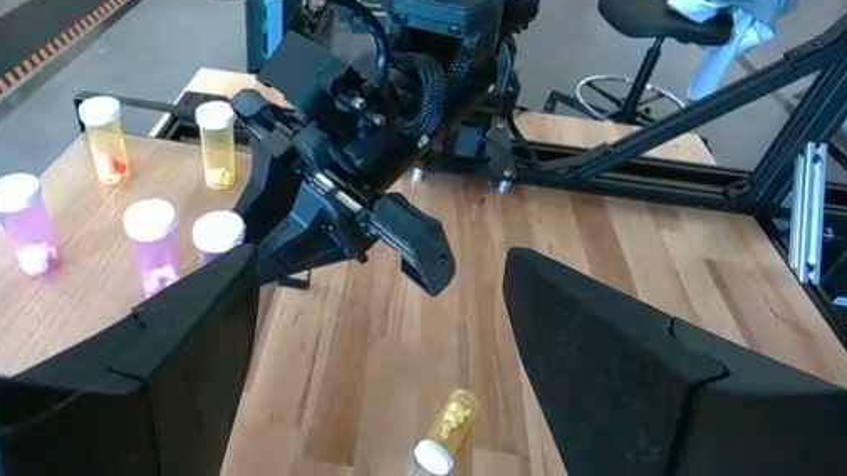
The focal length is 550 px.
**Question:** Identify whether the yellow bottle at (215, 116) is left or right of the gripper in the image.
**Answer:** The answer is left.

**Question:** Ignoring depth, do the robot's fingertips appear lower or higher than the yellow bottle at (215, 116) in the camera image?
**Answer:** The robot's fingertips are lower in the camera image.

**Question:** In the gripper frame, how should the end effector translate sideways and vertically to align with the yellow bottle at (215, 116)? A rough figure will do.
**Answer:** In the gripper's frame, pointing the fingers straight at the yellow bottle at (215, 116) calls for a shift of 10 cm left and 3 cm down.

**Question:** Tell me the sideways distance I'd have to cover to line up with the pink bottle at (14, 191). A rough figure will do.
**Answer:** Maybe 19 cm left.

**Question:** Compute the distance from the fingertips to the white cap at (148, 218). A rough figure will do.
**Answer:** The fingertips are 21 cm from the white cap at (148, 218).

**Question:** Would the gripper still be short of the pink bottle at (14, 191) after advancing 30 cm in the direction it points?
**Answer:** Nope

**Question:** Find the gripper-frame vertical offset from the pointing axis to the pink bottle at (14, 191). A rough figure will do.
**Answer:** The TCP, moving up or down in gripper coordinates to center on the pink bottle at (14, 191), needs to go 5 cm down.

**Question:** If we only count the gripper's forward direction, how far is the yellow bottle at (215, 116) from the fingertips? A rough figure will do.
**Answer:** Approximately 27 cm.

